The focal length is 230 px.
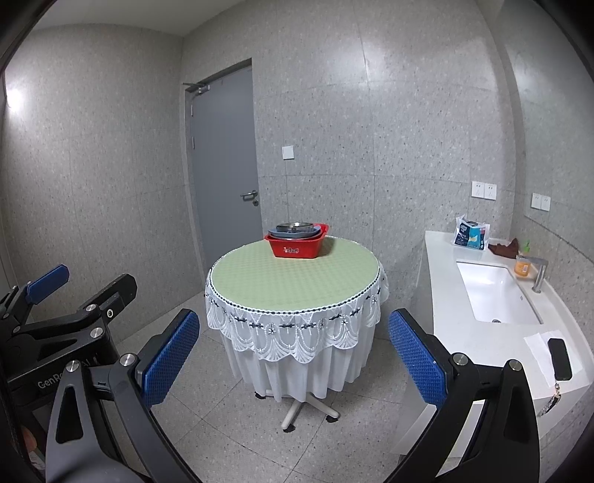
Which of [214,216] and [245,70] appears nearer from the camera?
[245,70]

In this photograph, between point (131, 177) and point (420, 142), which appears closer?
point (420, 142)

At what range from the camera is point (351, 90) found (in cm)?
116.1

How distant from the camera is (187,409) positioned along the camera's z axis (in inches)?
39.50

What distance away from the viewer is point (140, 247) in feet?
5.566

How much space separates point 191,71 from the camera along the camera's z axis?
5.393ft

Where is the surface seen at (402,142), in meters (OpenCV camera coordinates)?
(0.635, -0.588, 1.130)

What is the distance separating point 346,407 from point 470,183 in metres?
1.488

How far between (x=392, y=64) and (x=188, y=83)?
6.052 feet

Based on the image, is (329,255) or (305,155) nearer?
(329,255)

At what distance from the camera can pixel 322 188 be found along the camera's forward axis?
1.455 meters

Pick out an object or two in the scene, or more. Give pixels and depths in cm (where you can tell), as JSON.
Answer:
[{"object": "orange bottle", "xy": [522, 266]}, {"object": "phone", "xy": [560, 359]}, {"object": "bowls", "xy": [295, 227]}, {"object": "tissue pack", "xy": [470, 234], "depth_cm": 95.0}, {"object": "white counter", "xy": [494, 334]}, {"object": "sink", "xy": [494, 294]}]

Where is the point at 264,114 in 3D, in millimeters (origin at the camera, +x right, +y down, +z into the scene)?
(-222, -946, 1481)

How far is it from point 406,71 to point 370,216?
38.68 inches

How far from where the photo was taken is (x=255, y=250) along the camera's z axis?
3.047 ft

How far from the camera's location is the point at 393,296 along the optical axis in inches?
55.77

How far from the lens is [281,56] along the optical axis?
1.270 metres

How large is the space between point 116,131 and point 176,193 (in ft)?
2.937
